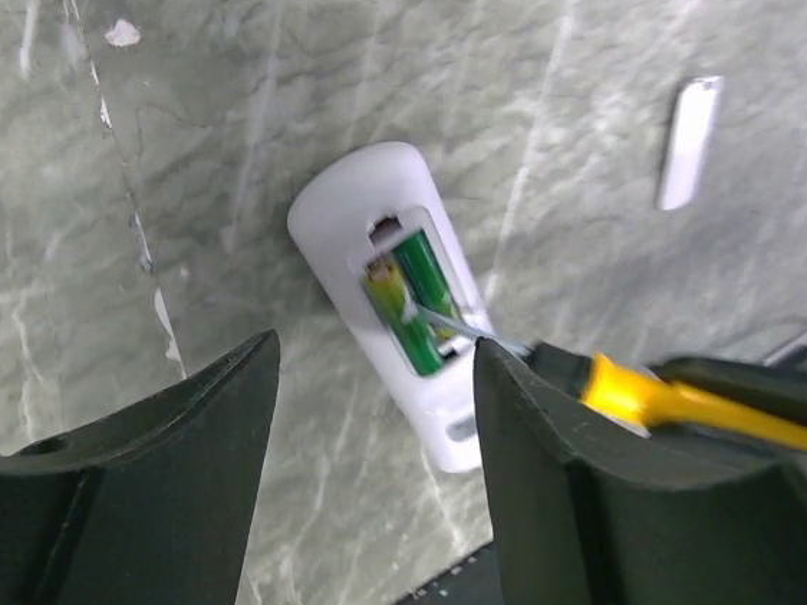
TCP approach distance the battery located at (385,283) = 1.1 in
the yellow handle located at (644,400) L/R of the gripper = right
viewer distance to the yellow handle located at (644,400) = 6.5 in
